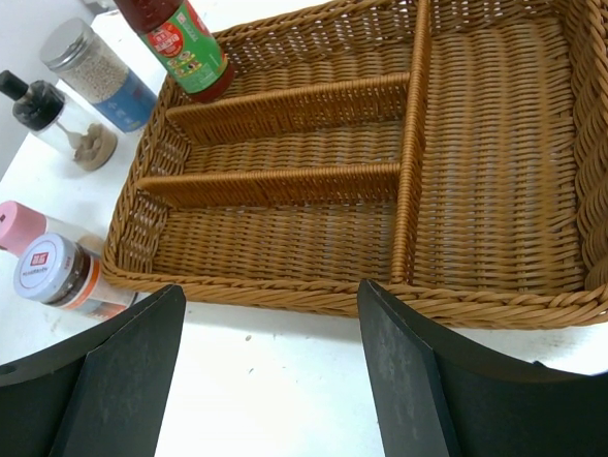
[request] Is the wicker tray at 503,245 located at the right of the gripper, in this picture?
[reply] yes
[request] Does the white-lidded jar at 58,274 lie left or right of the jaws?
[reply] left
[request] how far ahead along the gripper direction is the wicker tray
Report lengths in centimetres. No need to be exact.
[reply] roughly 10 cm
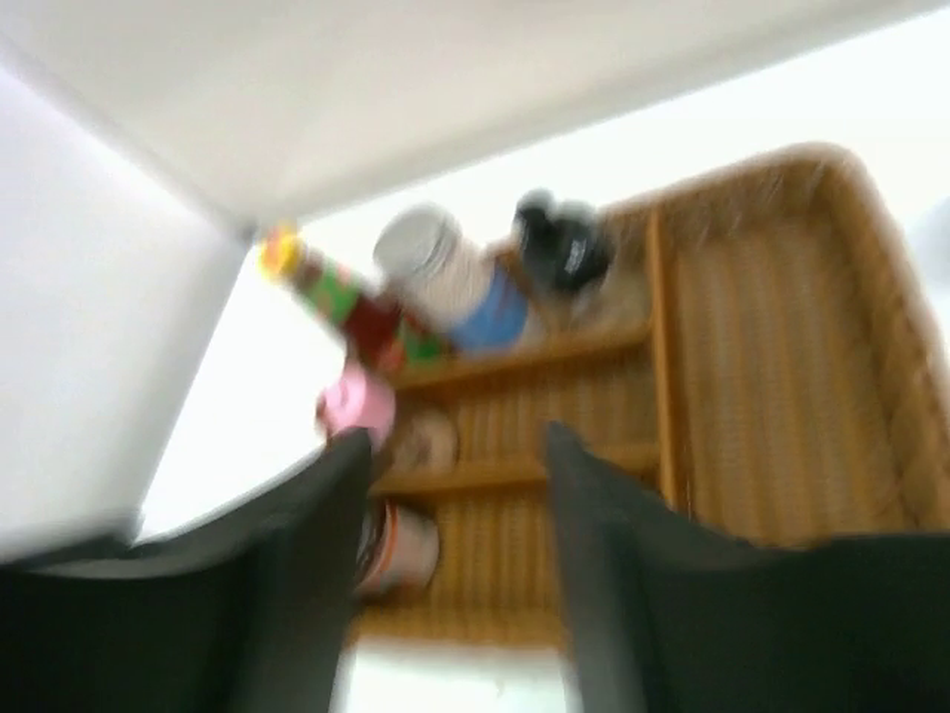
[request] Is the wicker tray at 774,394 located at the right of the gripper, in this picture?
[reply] yes
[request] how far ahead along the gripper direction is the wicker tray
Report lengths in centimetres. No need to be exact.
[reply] roughly 13 cm
